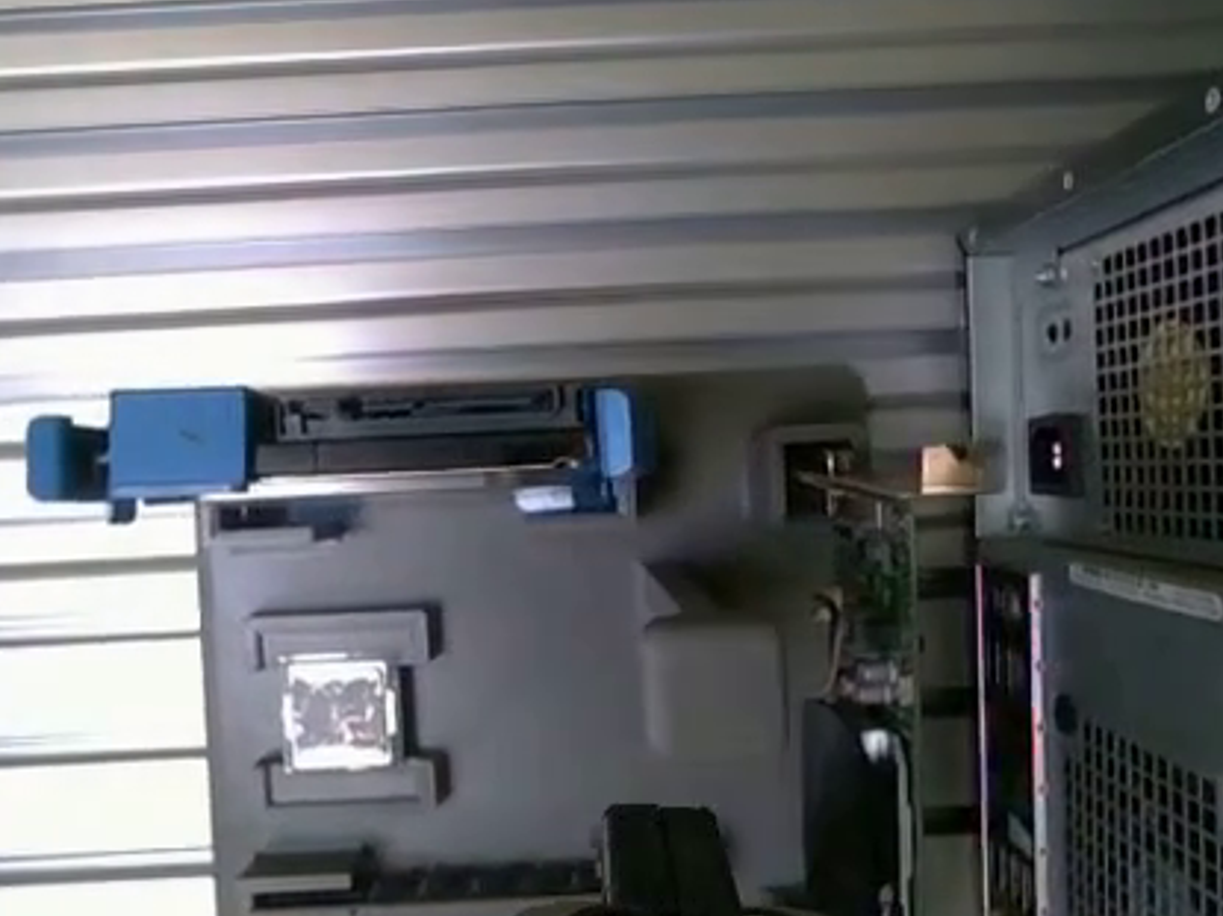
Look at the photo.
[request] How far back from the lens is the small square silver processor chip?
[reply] 0.36 m
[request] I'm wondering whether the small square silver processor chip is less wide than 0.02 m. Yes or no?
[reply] no
